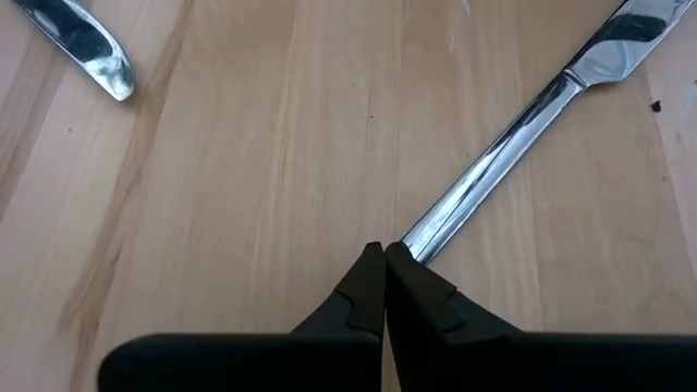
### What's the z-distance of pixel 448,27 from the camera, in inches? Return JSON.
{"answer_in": 5.5}

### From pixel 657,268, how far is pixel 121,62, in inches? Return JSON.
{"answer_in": 7.8}

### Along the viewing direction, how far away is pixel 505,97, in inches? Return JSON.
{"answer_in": 5.2}

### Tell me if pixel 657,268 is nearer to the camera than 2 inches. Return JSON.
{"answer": false}

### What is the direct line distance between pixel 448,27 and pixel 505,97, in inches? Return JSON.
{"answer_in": 1.5}

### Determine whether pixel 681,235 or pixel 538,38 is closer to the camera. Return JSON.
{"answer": "pixel 681,235"}

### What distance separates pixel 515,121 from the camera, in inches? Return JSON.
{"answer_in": 4.9}

